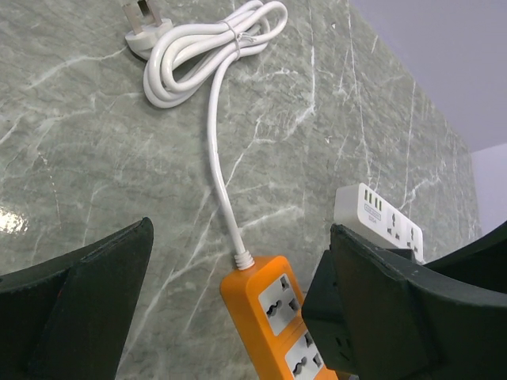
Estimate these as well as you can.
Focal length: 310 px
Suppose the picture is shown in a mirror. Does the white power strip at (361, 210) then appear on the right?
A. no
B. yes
A.
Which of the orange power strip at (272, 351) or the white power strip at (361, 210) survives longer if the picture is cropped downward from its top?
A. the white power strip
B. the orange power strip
B.
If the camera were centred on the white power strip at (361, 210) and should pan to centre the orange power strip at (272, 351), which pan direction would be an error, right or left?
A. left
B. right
B.
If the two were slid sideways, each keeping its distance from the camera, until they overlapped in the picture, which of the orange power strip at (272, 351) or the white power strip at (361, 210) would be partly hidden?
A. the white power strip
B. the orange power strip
A.
